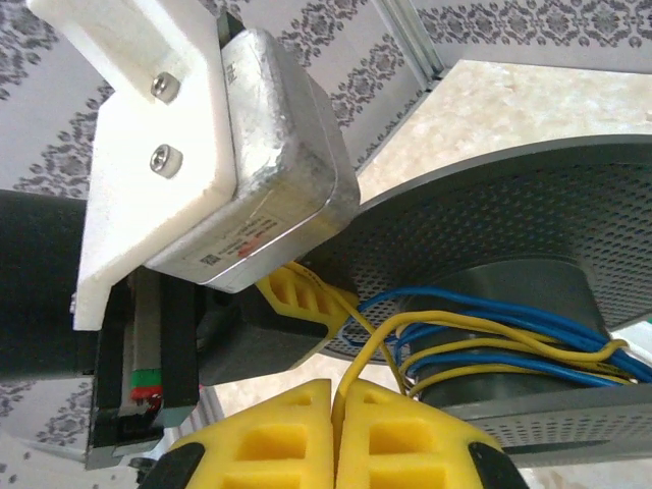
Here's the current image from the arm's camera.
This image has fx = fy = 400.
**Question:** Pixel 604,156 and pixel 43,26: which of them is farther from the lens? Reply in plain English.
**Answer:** The more distant is pixel 43,26.

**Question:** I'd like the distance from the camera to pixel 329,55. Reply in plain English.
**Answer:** I'd say 26.9 in.

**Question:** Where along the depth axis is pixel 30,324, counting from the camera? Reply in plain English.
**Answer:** 4.0 in, roughly.

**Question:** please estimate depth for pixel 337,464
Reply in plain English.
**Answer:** I'd say 2.4 in.

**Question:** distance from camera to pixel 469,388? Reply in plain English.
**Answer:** It's about 5.8 in away.

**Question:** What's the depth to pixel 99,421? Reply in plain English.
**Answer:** It's roughly 3.9 in from the lens.

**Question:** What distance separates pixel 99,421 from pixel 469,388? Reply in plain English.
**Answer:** Close to 4.7 in.

